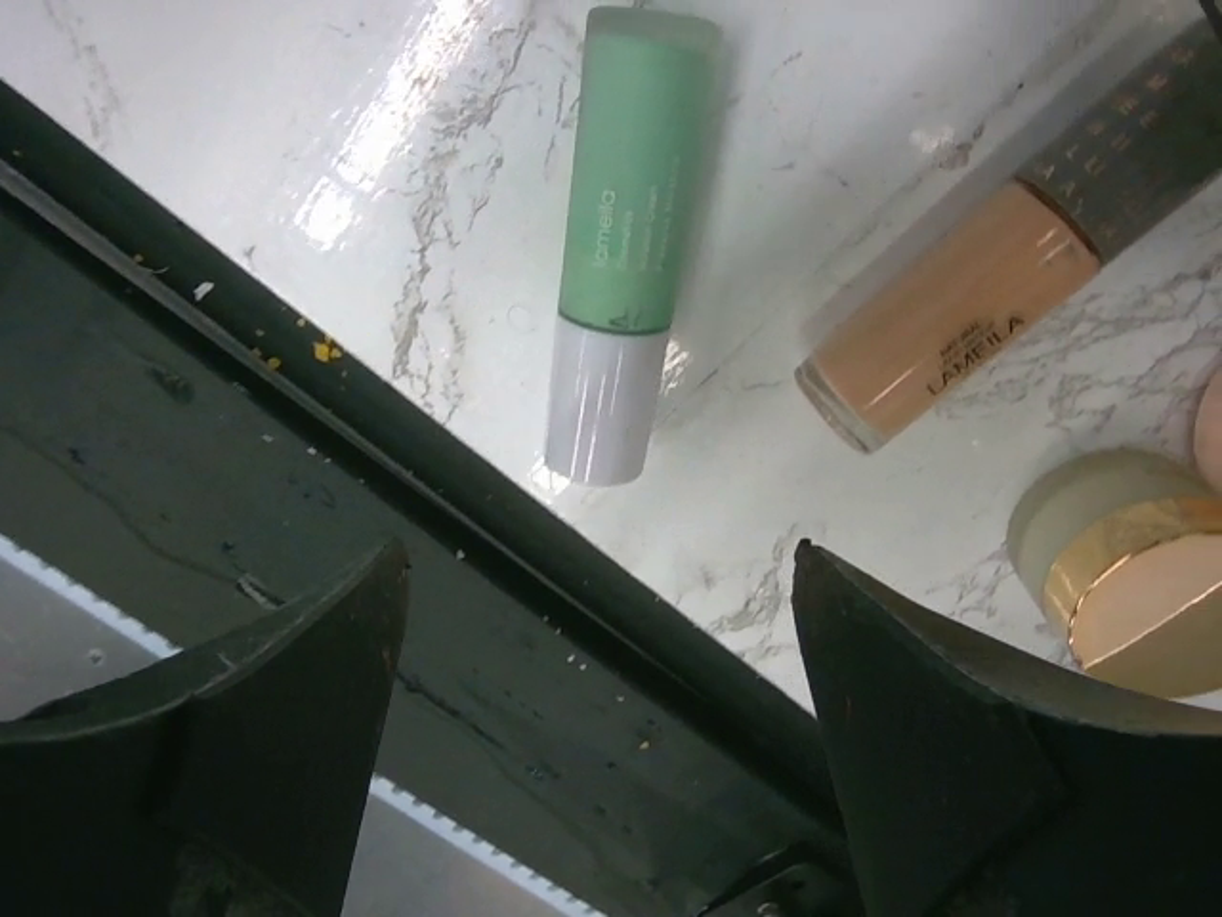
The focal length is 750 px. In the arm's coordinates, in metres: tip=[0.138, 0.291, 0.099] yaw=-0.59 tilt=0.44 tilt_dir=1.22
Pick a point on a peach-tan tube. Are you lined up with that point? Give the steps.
Peach-tan tube: at (957, 287)
Going straight down, the gripper lands at: (624, 439)
Gap right in the image ≈ 0.081 m
Gap up in the image ≈ 0.042 m
Image right, in the arm's axes = (cos(yaw), sin(yaw)) = (cos(-0.59), sin(-0.59)) = (0.831, -0.556)
Image up, in the arm's axes = (-sin(yaw), cos(yaw)) = (0.556, 0.831)
Move = gap right · image right + gap up · image up = 0.081 · (0.831, -0.556) + 0.042 · (0.556, 0.831) = (0.091, -0.010) m
New position = tip + move = (0.138, 0.291) + (0.091, -0.010) = (0.229, 0.281) m
Distance to move = √(0.091² + (-0.010)²) = 0.092 m
Lined up (within 0.02 m)? 0.092 ≥ 0.02, so no
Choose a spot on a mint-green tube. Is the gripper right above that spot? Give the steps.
Mint-green tube: at (632, 190)
Going straight down, the gripper lands at: (624, 439)
Gap right in the image ≈ 0.002 m
Gap up in the image ≈ 0.065 m
Image right, in the arm's axes = (cos(yaw), sin(yaw)) = (cos(-0.59), sin(-0.59)) = (0.831, -0.556)
Image up, in the arm's axes = (-sin(yaw), cos(yaw)) = (0.556, 0.831)
Move = gap right · image right + gap up · image up = 0.002 · (0.831, -0.556) + 0.065 · (0.556, 0.831) = (0.038, 0.053) m
New position = tip + move = (0.138, 0.291) + (0.038, 0.053) = (0.176, 0.344) m
Distance to move = √(0.038² + 0.053²) = 0.065 m
Lined up (within 0.02 m)? 0.065 ≥ 0.02, so no
